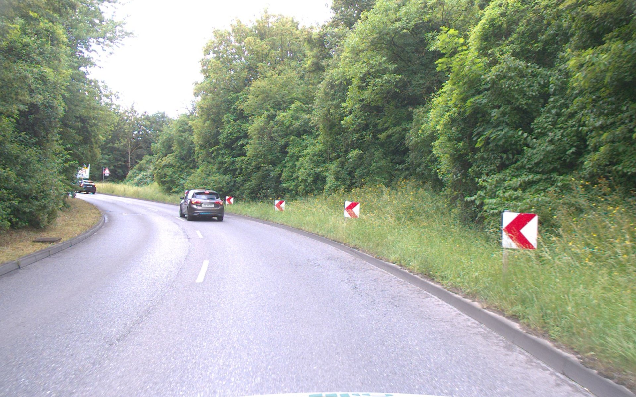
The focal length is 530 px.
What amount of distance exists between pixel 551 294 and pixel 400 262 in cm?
520

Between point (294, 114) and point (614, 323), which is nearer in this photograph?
point (614, 323)

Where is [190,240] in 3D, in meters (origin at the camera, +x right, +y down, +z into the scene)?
(-4.30, 1.39, 17.27)

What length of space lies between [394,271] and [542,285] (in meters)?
4.75

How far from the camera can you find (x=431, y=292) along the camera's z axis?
27.8 feet

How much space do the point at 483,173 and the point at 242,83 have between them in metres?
32.7

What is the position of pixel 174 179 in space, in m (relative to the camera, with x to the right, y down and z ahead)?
(-14.87, -1.54, 53.38)

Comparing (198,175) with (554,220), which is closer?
(554,220)

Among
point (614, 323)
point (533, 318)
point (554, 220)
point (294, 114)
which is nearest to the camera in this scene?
point (614, 323)

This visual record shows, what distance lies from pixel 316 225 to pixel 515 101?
30.9 ft

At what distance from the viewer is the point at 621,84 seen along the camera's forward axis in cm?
968

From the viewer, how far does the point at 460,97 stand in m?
13.4

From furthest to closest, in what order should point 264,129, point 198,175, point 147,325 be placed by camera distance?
point 198,175 → point 264,129 → point 147,325

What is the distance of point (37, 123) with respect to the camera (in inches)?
598

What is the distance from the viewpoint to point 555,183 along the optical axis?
1126 cm

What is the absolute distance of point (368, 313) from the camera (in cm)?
700

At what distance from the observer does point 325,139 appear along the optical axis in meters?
28.6

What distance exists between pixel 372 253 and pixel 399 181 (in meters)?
9.94

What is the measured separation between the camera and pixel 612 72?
9.13m

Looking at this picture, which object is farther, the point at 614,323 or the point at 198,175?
the point at 198,175

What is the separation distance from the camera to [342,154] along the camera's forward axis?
25197 millimetres

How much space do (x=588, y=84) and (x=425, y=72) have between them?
465 inches

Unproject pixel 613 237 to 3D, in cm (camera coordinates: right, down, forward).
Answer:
(396, 54, 729)
